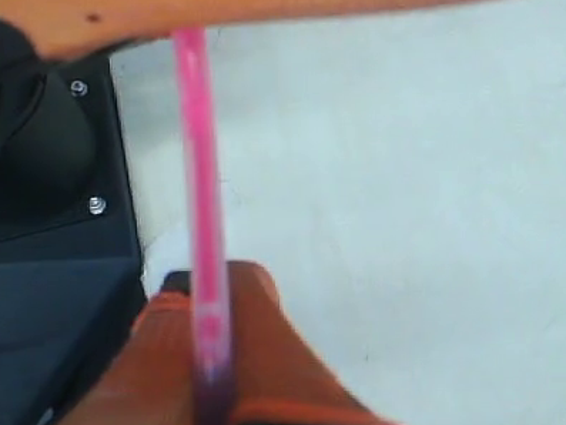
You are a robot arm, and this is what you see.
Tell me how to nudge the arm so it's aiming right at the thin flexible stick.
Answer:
The move is 0 cm to the left and 2 cm up.
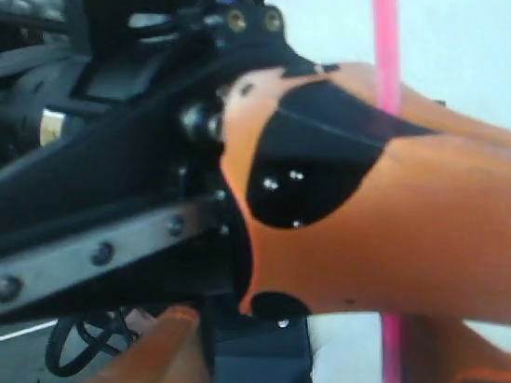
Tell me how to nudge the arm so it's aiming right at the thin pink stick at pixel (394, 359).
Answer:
The move is 2 cm to the right and 0 cm down.
